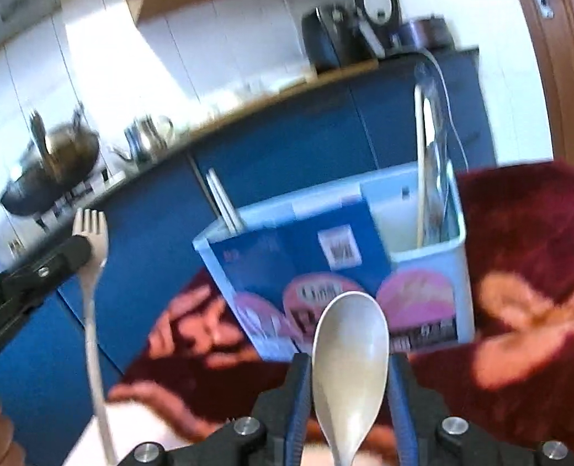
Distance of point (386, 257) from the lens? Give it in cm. 18.8 centimeters
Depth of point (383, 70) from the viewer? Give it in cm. 91.5 centimeters
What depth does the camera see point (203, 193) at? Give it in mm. 705 millimeters
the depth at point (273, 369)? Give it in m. 0.261 meters
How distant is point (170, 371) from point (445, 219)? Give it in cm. 29.9 centimeters
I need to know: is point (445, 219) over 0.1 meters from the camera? yes
